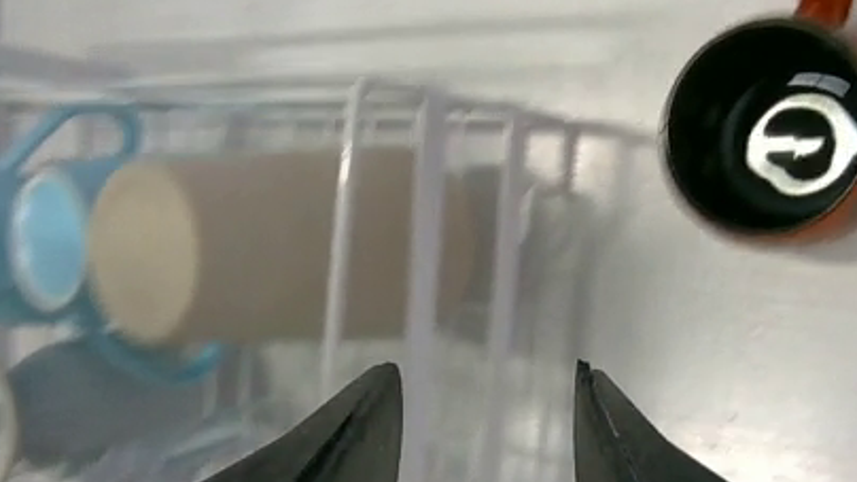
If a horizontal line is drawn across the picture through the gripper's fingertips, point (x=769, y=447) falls below it.
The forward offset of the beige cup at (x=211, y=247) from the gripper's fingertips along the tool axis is 0.091 m.
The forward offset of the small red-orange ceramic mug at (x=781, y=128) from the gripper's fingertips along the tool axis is 0.164 m.
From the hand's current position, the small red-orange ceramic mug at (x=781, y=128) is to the right.
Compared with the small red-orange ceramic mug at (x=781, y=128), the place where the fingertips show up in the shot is lower.
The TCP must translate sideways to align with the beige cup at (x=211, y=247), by 0.089 m to the left.
